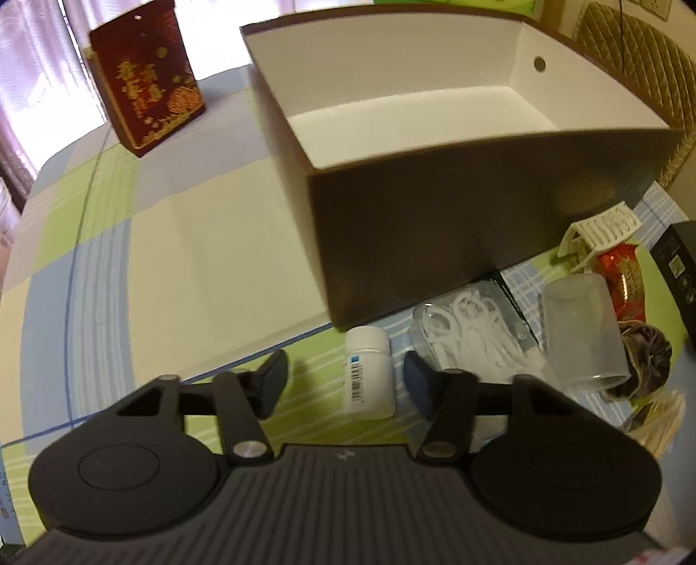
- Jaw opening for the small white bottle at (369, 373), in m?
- 0.025 m
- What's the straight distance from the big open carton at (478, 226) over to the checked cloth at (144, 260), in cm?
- 24.0 cm
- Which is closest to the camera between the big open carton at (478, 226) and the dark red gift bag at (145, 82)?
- The big open carton
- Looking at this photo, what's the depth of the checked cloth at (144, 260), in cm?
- 22.5 cm
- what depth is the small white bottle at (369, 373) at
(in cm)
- 15.5 cm
